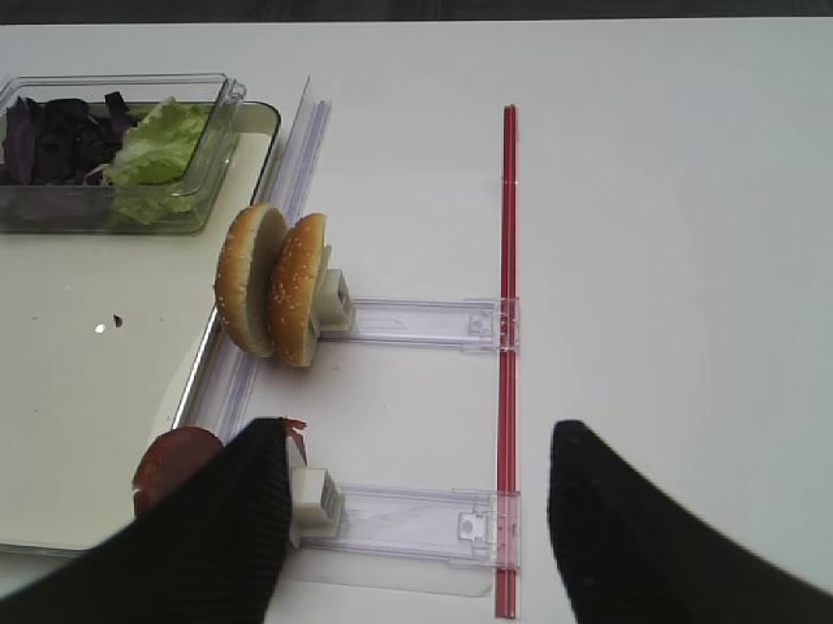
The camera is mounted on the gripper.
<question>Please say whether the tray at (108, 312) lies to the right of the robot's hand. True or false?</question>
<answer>false</answer>
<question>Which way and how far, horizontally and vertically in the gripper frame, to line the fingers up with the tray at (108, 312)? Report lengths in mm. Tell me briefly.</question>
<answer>Move 210 mm left and 105 mm down.</answer>
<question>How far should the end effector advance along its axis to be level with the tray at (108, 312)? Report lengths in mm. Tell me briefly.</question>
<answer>It's 296 mm.</answer>
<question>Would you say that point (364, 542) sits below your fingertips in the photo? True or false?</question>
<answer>True.</answer>
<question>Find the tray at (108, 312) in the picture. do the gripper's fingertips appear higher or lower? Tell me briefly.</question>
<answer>In the picture, the gripper's fingertips appear lower than the tray at (108, 312).</answer>
